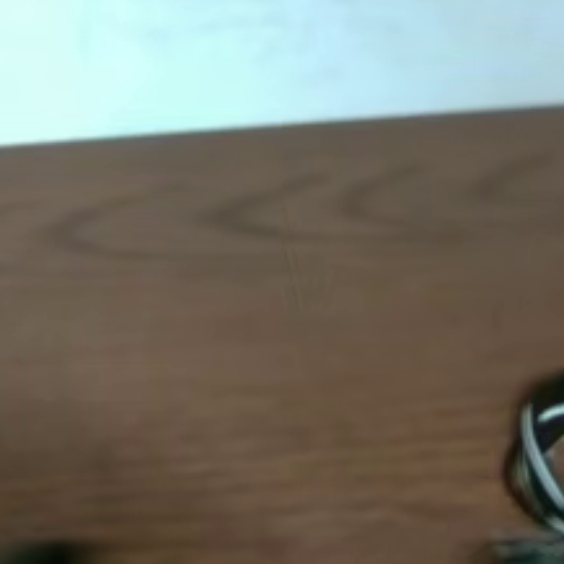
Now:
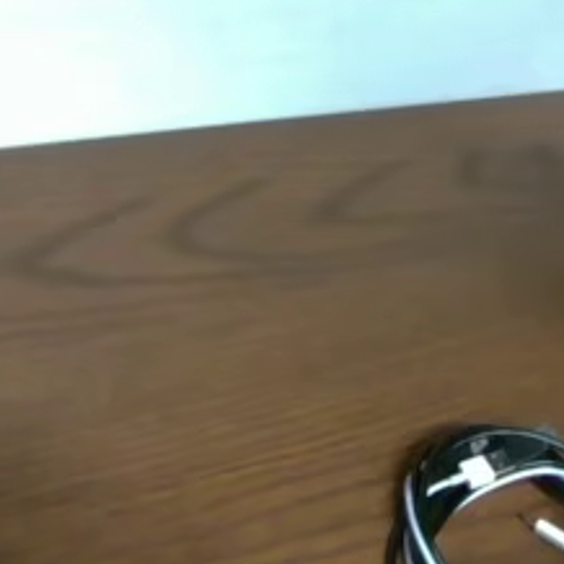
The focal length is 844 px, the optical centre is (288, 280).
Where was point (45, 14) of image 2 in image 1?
[253, 21]
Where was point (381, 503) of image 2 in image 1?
[505, 423]
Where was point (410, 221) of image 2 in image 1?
[558, 203]
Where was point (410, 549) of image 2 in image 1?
[524, 458]
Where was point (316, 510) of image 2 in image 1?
[448, 421]
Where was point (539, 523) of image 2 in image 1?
out of view
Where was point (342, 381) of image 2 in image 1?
[481, 326]
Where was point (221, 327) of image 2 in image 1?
[381, 276]
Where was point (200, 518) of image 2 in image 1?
[351, 415]
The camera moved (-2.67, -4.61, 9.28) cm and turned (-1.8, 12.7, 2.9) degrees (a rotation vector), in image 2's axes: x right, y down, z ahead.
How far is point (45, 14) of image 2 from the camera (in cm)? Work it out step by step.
Match in image 1: (253, 21)
Lens distortion: small
Corrected for the turn = (253, 21) rotated by (1.8, -12.7, -2.9) degrees = (45, -11)
Parallax in y = -11 − 14 = -25 px
Pixels from centre = -11 − 280 = -291 px
Depth = (focal length × move down − pixels from centre × move ahead) / parallax = (844 × (-4.61) − (-291) × 9.28) / (-25) = (-3890.84 − (-2700.48)) / (-25) = -1190.36 / (-25) = 47.6 cm
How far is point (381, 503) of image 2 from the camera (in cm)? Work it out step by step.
Match in image 1: (505, 423)
Lens distortion: small
Corrected for the turn = (505, 423) rotated by (1.8, -12.7, -2.9) degrees = (319, 386)
Parallax in y = 386 − 503 = -117 px
Pixels from centre = 386 − 280 = 106 px
Depth = (focal length × move down − pixels from centre × move ahead) / parallax = (844 × (-4.61) − 106 × 9.28) / (-117) = (-3890.84 − 983.68) / (-117) = -4874.52 / (-117) = 41.7 cm
